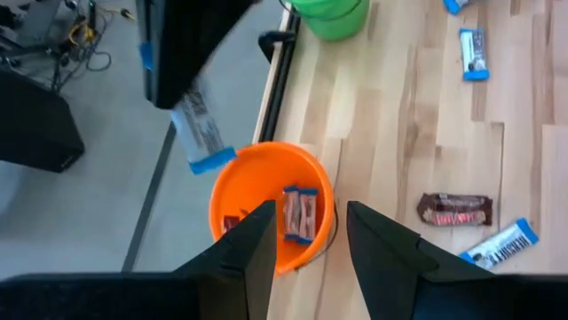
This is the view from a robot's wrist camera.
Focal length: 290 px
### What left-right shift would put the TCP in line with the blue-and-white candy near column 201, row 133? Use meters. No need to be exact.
0.07 meters left

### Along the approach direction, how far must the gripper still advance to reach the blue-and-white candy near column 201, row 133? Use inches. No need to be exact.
3 inches

